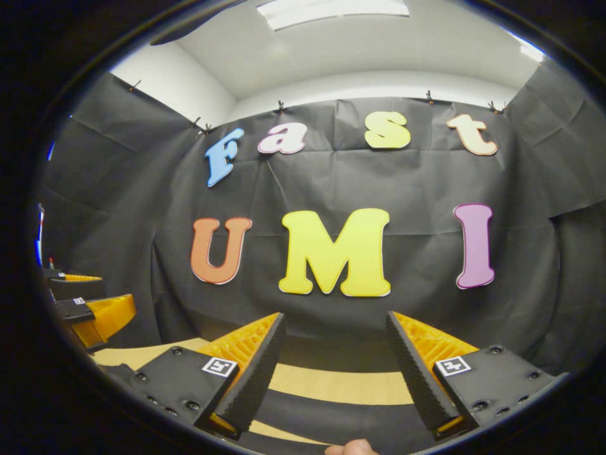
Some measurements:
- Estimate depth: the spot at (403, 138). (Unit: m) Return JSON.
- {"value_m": 0.611}
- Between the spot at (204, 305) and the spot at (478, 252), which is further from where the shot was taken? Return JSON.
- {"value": "spot at (204, 305)"}
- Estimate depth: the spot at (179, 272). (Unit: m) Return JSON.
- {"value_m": 0.653}
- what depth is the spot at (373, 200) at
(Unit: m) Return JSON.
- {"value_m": 0.582}
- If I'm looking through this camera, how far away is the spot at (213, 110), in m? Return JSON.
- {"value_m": 1.362}
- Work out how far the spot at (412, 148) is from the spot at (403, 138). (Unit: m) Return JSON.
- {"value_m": 0.063}
